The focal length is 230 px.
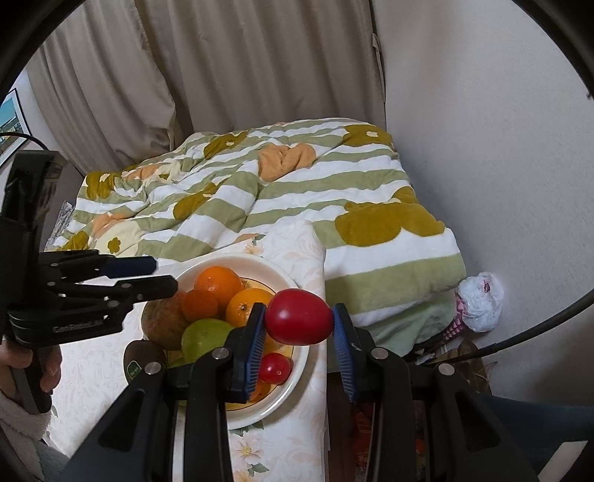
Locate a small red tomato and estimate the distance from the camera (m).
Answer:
(274, 368), 0.181 m

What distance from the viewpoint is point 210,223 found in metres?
0.569

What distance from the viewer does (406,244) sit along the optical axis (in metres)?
0.377

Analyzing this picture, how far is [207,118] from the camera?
1.093 metres

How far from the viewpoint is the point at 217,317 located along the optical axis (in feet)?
0.696

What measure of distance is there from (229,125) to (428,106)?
1.093 metres

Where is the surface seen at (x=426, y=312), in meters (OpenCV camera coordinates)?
(0.287, 0.131, 0.438)

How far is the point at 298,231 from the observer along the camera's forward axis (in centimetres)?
30.7

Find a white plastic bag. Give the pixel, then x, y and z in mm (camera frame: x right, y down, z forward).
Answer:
(481, 306), at (471, 136, 431)

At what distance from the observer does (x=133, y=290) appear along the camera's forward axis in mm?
128

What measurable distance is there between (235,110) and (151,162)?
0.573 meters

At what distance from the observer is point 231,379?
0.221ft

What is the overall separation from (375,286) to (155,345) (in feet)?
1.150

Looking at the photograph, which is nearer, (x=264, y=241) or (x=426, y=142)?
(x=264, y=241)

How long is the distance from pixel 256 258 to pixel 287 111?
3.840 feet

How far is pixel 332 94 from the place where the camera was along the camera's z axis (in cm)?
104.8

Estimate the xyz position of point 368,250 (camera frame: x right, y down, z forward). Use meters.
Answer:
(0.132, -0.005, 0.410)

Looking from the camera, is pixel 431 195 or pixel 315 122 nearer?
pixel 431 195
